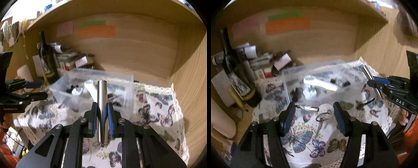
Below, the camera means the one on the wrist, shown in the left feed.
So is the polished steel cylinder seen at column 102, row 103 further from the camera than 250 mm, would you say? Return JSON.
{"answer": false}

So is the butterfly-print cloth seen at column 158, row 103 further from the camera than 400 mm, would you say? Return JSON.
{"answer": false}

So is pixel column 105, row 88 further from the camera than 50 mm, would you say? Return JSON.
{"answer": true}

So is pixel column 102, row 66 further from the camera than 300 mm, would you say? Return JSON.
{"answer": true}

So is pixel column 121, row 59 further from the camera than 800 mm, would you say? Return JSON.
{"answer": false}

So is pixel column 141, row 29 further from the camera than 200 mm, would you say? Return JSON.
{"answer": true}

